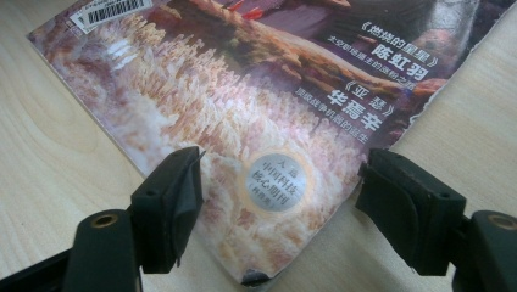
Give your best guess for how wide the round silver sticker is. Answer in inches. Digits only. 0.9
how far apart the round silver sticker near (274, 179) and the magazine near (285, 83)
Answer in inches. Digits only. 1.8
